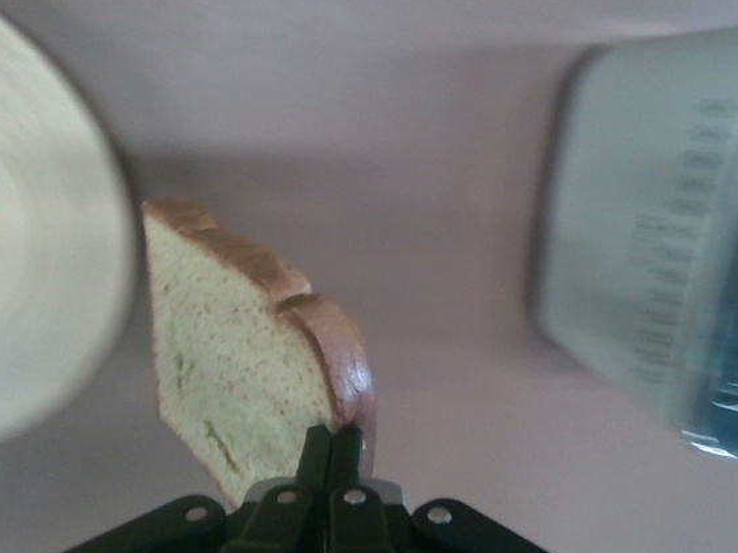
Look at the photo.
Question: Where in the image can you see the bread? Return JSON.
Answer: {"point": [228, 357]}

Question: Depth reading at the spot at pixel (335, 397)? Give it in centimeters. Return JSON.
Answer: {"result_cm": 15.2}

Question: Find the plate. Give the pixel, then the depth in centimeters. Return JSON.
Answer: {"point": [9, 297], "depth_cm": 32.1}

